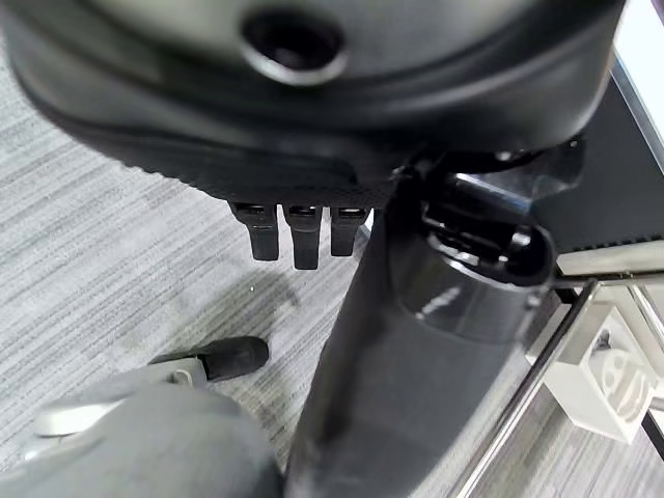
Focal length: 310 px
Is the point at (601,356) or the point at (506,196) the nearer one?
point at (506,196)
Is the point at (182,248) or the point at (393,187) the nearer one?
point at (393,187)
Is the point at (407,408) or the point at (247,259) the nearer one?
point at (407,408)
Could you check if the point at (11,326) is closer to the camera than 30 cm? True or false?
false
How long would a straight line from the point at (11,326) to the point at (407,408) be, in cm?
70.9
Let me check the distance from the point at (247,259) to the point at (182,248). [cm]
12.2
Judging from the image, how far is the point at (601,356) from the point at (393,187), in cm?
95.2
